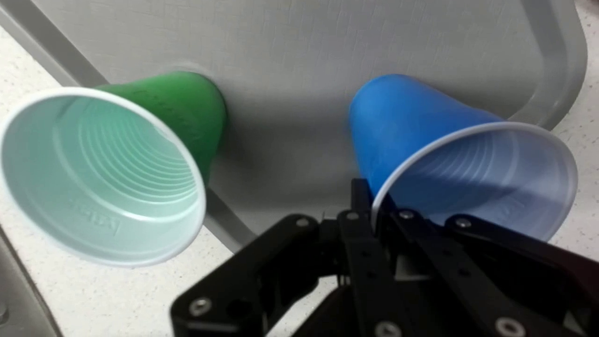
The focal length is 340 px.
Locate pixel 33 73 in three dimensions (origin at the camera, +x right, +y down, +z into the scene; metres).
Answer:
(-0.198, -0.067, 0.252)

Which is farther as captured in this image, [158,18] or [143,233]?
[158,18]

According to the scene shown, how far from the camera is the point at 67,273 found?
1.108 ft

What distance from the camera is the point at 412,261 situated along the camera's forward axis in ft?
0.354

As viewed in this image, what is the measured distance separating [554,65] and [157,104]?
259 mm

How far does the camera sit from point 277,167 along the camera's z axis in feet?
0.924

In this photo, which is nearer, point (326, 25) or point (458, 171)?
point (458, 171)

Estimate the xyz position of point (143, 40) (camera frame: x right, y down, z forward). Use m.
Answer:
(-0.111, -0.086, 0.238)

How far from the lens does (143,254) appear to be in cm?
17.6

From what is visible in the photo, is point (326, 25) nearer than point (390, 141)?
No

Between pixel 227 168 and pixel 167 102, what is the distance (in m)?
0.127

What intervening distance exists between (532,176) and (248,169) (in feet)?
0.643

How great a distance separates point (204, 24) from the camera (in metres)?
0.233

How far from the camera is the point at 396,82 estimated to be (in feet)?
0.724

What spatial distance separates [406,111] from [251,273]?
4.38 inches

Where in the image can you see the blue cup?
[468, 154]

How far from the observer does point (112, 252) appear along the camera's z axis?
0.177m

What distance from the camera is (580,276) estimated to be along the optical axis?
91 millimetres
